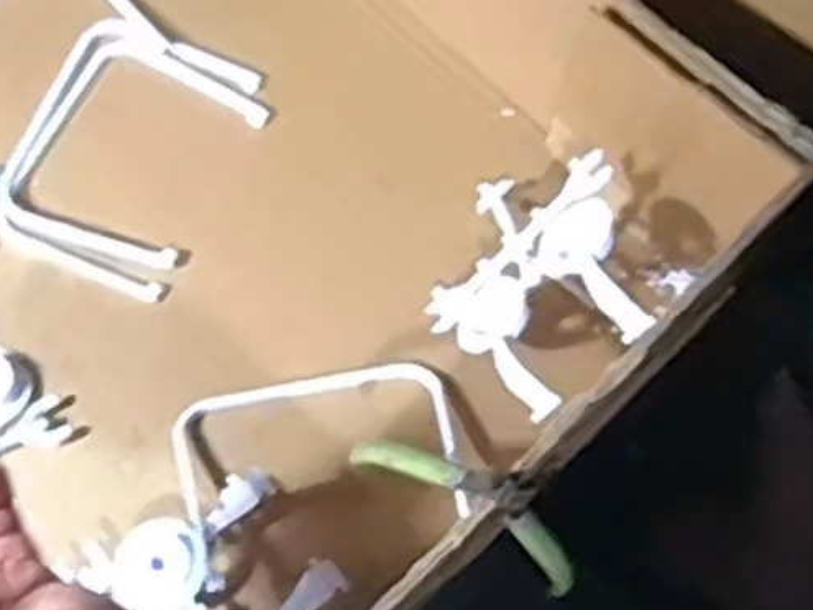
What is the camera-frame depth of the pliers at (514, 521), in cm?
44.9
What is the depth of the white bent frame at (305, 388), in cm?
56.3
